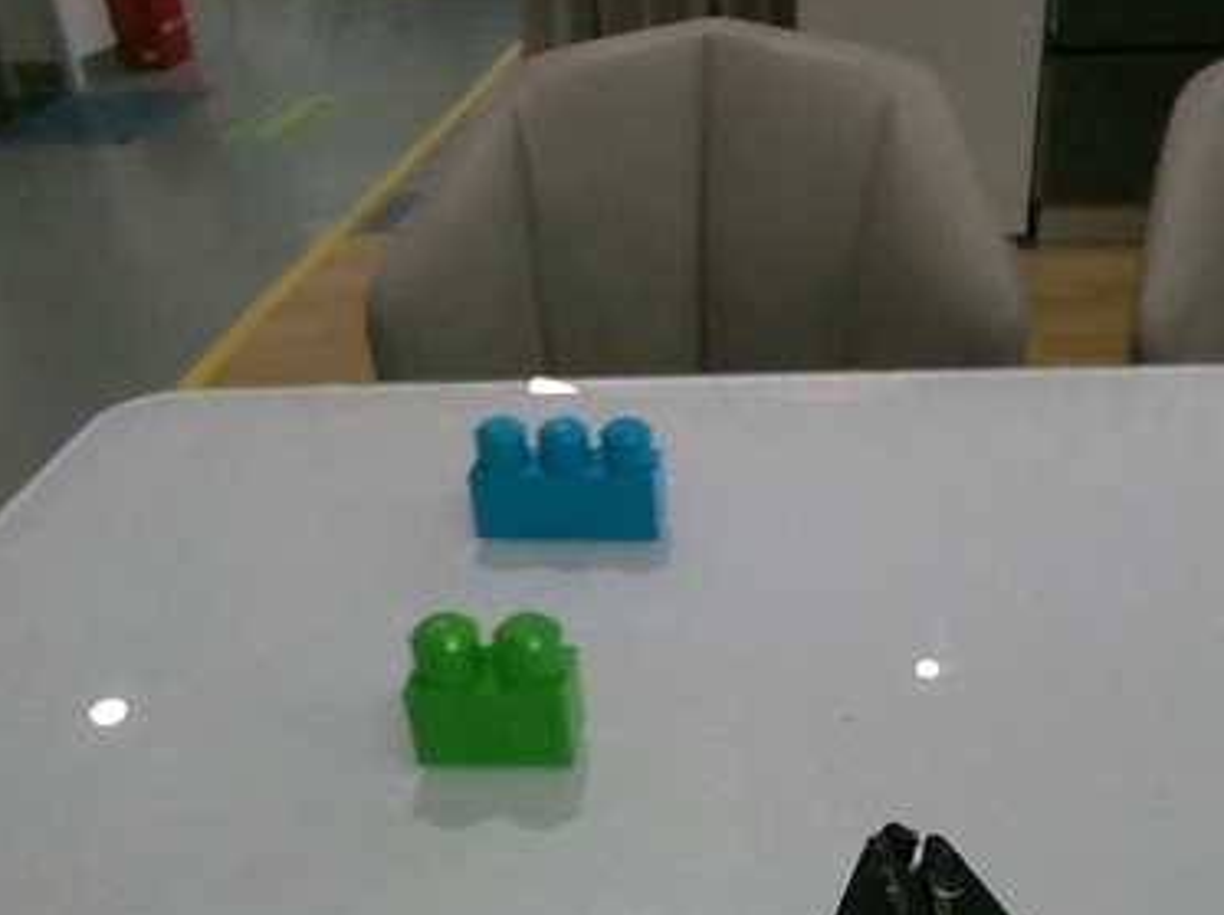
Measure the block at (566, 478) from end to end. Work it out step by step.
Actual size ≈ 9.6 cm
Edges: (470, 478), (661, 478)
Size in pixels = 661 - 470 = 191 px
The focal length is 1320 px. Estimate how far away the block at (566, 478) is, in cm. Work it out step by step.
Depth = focal length * actual size / size in pixels = 1320 * 9.6 / 191 = 66.3 cm
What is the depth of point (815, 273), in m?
0.97
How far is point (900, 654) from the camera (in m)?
0.59
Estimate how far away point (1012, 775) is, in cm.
51.7
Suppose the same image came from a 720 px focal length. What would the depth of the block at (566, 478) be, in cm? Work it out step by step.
Depth = focal length * actual size / size in pixels = 720 * 9.6 / 191 = 36.2 cm
